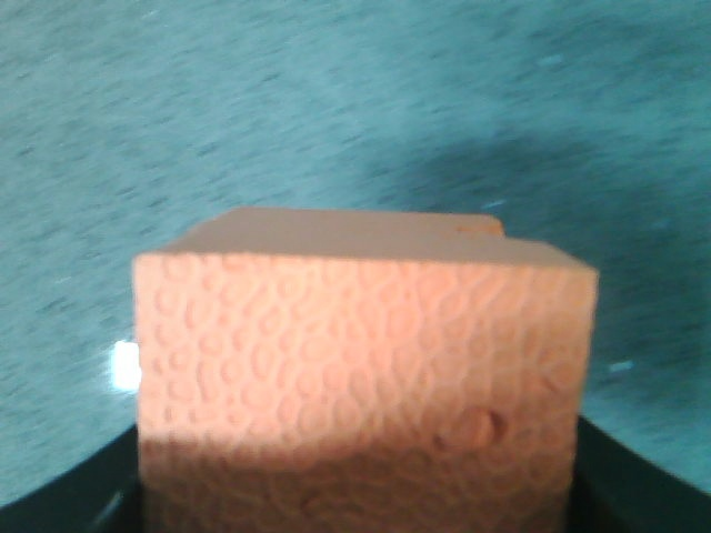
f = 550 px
* **estimated depth of the point at (307, 227) (inches):** 3.6
* **the point at (339, 110) distance to camera (inches):** 8.0
* **the point at (73, 63)/the point at (673, 108) closer to camera:** point at (673, 108)
* **distance the point at (73, 63) to the point at (664, 356) (inches):** 9.6
* **viewer distance to the point at (120, 53) (inches):** 8.4
* **range to the point at (664, 356) (inches):** 7.4
